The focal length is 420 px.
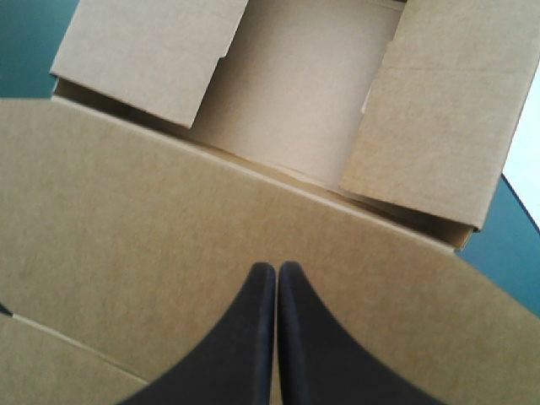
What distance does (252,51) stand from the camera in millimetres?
370

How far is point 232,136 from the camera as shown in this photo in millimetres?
359

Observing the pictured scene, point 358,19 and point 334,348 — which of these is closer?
point 334,348

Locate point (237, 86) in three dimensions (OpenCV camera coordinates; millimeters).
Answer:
(-28, -85, 366)

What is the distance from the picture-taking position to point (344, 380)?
65 millimetres

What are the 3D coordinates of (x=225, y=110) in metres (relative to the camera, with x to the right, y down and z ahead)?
(-0.038, -0.063, 0.364)

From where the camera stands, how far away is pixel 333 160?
0.345m

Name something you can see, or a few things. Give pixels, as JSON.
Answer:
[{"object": "tray walls", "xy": [439, 110]}]

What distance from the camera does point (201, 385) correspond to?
6.4 cm

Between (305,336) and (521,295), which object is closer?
(305,336)

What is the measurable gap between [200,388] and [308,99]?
314mm

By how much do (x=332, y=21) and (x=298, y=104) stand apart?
79 mm

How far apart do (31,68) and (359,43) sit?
12.17 inches

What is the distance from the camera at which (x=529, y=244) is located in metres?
0.318

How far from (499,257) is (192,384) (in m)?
0.317

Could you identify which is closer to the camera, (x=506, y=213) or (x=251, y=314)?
(x=251, y=314)

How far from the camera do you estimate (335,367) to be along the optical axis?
7.0cm

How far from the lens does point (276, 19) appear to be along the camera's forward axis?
1.221 feet
